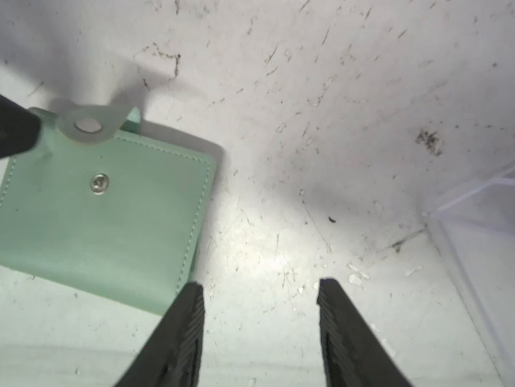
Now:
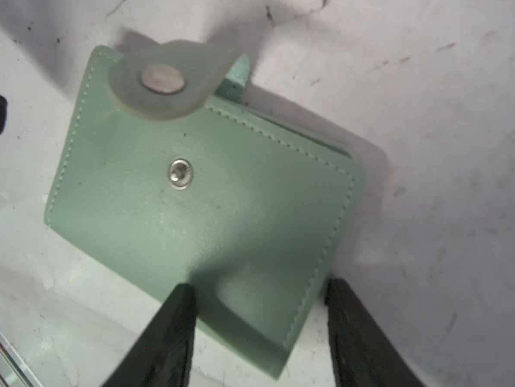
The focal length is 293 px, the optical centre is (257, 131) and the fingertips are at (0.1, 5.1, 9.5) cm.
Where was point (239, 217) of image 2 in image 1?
[141, 203]
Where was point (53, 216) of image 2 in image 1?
out of view
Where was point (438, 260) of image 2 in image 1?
[262, 206]
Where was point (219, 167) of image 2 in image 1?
[127, 173]
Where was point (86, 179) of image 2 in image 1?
[22, 205]
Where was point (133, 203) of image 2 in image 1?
[62, 211]
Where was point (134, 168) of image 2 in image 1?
[63, 187]
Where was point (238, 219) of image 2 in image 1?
[141, 204]
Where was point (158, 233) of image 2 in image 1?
[82, 228]
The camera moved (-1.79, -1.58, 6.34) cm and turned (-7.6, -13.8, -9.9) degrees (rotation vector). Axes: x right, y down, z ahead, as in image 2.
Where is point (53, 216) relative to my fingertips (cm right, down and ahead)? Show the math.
Same point in image 1: out of view, so can't triangulate
Depth by eye ≈ 11.6 cm
Right of the camera ≈ -8.1 cm
Down from the camera ≈ 3.1 cm
From the fingertips = (right, down, depth) - fingertips = (-8.1, 3.1, 11.6) - (0.1, 5.1, 9.5) = (-8.2, -2.0, 2.1) cm
Would the fingertips close on that exact spot? no
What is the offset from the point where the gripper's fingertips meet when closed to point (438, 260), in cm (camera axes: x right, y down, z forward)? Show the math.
Same point in image 1: (262, 206)
Lens distortion: small
Without the rotation = (262, 206) rotated by (7.6, 13.8, 9.9) degrees = (323, 173)
Parallax in x = 323 - 438 = -115 px
Pixels from centre = 323 - 257 = 66 px
Depth = (focal length × move right - pixels from centre × move ahead) / parallax = (293 × (-1.79) - 66 × 6.34) / (-115) = (-524.47 - 418.44) / (-115) = -942.91 / (-115) = 8.2 cm
Right of the camera ≈ 5.1 cm
Down from the camera ≈ 3.4 cm
From the fingertips = (right, down, depth) - fingertips = (5.1, 3.4, 8.2) - (0.1, 5.1, 9.5) = (5.0, -1.7, -1.3) cm
Would the fingertips close on that exact spot? no
